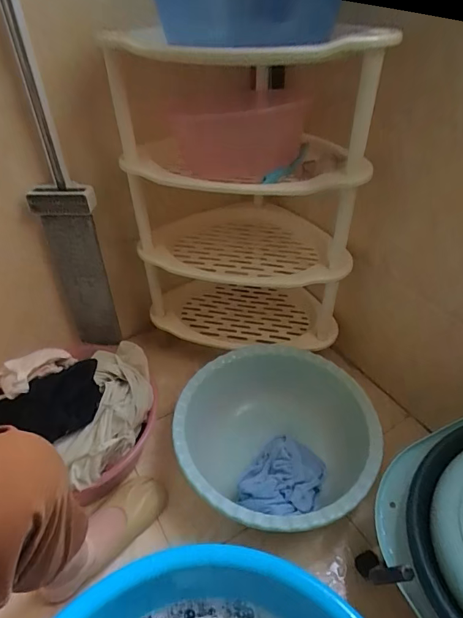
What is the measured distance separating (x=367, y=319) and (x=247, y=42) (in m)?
0.60

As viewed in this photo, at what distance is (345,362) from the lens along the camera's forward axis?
94.8 centimetres

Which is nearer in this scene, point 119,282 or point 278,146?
point 278,146

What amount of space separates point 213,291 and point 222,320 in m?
0.09

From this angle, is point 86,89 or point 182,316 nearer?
point 86,89

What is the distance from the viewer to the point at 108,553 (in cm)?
63.7

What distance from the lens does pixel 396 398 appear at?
2.889 ft

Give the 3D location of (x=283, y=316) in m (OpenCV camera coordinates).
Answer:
(0.137, 0.018, 1.015)

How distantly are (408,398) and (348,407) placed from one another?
0.21 m

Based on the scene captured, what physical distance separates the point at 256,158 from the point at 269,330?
40.8 cm

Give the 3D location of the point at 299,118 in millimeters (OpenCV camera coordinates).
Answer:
(118, -329, 669)

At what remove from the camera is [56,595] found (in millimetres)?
580

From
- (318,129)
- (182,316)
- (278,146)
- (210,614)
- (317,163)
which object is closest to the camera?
(210,614)

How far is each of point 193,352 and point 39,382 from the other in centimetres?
42.9

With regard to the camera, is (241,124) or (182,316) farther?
(182,316)

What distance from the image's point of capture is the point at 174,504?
735 mm

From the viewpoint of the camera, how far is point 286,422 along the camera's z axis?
779 millimetres

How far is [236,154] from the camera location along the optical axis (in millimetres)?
780

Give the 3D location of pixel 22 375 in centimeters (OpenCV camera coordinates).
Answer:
(-33.9, 10.8, 62.9)

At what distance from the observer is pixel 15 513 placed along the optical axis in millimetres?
295

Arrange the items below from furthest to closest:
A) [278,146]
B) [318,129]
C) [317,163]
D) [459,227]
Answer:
[318,129] > [278,146] > [317,163] > [459,227]

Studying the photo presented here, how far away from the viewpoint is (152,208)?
1.07m

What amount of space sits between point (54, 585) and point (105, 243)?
2.334 feet
